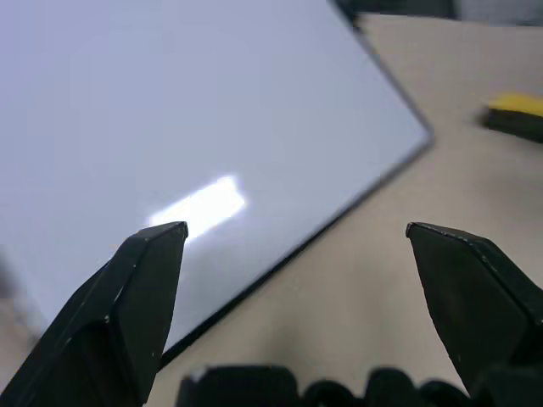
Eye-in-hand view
The range from the camera to the eraser seen at (517, 114) is 27 centimeters.
The range from the camera to the point at (493, 348) is 7 centimeters.
The range from the camera to the point at (131, 270) is 7 centimeters.
The range from the camera to the point at (442, 242) is 8 centimeters.
The range from the camera to the point at (127, 387) is 7 centimeters.
The range from the camera to the point at (511, 125) is 28 centimeters.
